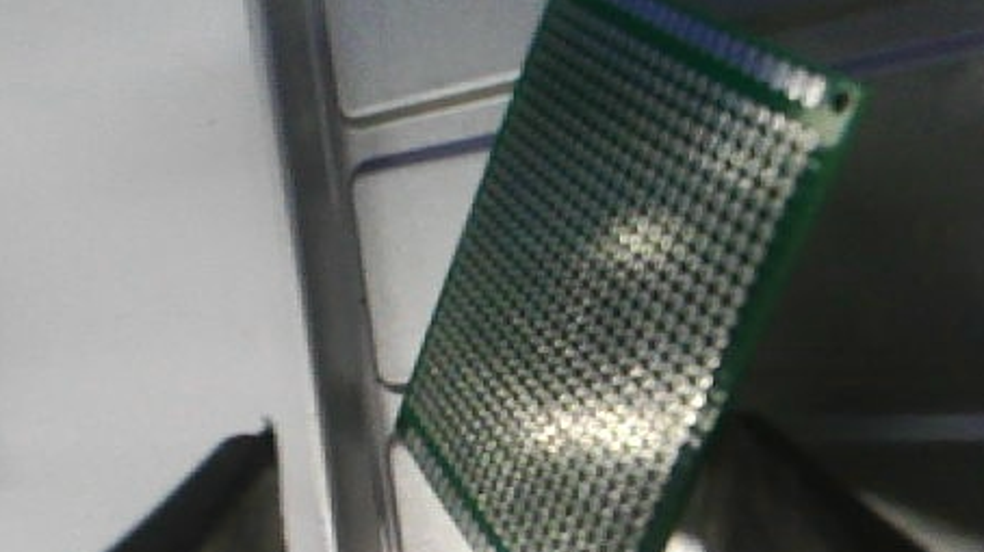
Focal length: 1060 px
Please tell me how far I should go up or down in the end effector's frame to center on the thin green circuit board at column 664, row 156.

up 35 mm

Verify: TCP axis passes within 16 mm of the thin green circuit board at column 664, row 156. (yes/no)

no

